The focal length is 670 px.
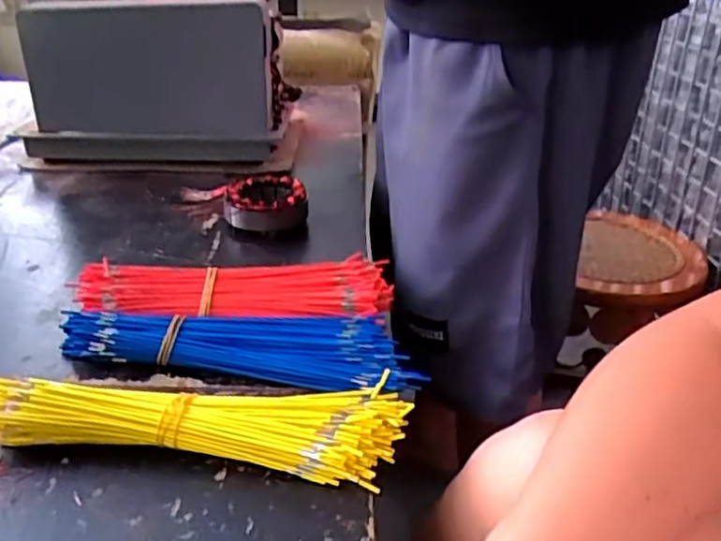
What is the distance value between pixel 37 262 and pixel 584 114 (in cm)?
51.7

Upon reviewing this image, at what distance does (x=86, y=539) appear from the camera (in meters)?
0.363

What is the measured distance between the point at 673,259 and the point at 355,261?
0.674m

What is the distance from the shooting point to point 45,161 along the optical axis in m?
0.870

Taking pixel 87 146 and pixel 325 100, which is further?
pixel 325 100

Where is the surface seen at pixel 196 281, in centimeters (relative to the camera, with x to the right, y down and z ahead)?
(-13.4, 0.9, 54.7)

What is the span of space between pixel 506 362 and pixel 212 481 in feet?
1.073

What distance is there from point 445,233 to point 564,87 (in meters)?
0.162

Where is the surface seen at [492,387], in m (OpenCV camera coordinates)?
(0.128, 0.113, 0.649)

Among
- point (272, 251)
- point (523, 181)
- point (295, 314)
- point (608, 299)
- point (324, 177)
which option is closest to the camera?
point (295, 314)

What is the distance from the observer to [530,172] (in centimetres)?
59.0

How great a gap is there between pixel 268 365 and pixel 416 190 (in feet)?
0.826

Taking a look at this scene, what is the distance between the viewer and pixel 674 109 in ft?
3.853

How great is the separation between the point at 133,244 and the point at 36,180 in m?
0.261

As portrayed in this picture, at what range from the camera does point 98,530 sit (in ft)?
1.208

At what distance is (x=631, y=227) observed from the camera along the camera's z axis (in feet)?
3.821

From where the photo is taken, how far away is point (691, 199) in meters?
1.129

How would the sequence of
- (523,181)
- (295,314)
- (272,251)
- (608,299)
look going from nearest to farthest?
(295,314) < (523,181) < (272,251) < (608,299)

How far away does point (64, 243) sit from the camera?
677 mm

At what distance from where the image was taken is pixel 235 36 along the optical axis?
2.685 ft

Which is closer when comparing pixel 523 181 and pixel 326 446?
pixel 326 446

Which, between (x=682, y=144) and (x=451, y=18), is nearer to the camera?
(x=451, y=18)

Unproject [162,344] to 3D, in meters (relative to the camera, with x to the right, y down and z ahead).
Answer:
(-0.144, 0.054, 0.487)
